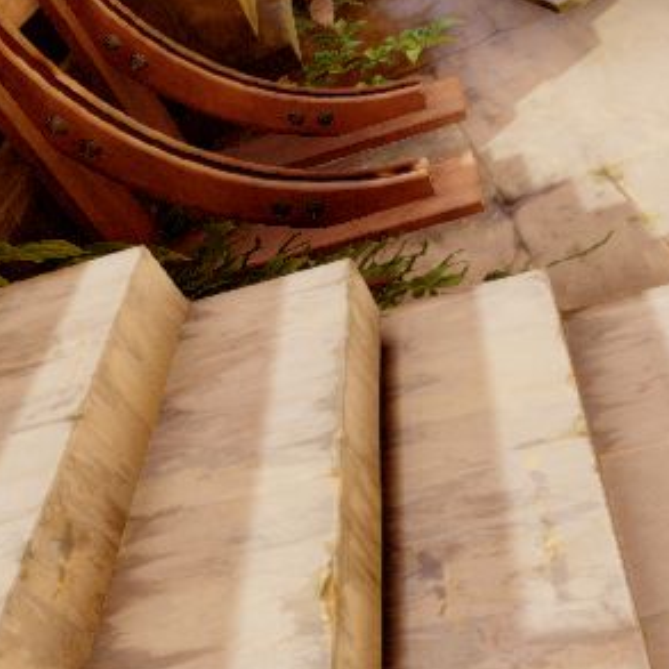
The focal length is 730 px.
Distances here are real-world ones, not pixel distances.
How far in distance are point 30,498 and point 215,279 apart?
1732 mm

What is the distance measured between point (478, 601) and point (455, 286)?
4.43 ft

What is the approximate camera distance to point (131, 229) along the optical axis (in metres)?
3.21

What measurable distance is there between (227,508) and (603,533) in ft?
2.40

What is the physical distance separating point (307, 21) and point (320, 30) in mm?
248

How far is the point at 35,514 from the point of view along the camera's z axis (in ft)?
4.69

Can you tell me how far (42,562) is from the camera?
1.41 m

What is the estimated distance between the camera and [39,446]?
5.08 ft

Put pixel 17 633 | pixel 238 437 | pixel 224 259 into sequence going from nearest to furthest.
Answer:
pixel 17 633
pixel 238 437
pixel 224 259

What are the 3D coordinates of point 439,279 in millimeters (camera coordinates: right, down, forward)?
(390, -210, 2633)

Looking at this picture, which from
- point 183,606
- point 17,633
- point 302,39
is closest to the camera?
point 17,633

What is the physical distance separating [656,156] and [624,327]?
1067 millimetres

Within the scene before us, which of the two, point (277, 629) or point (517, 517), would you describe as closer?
point (277, 629)

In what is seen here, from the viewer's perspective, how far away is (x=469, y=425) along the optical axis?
1694mm

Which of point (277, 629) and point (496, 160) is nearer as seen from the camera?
point (277, 629)

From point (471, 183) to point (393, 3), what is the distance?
2239 millimetres

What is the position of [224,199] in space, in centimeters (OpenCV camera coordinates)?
(-43, -56, 297)

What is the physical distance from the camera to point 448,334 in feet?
6.20

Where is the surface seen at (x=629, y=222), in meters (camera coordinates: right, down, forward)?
(1.05, -0.40, 2.46)

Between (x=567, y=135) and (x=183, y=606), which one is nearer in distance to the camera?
(x=183, y=606)

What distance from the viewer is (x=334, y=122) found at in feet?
11.3

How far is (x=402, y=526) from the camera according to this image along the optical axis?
1611 mm

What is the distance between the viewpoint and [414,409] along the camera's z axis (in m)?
1.79
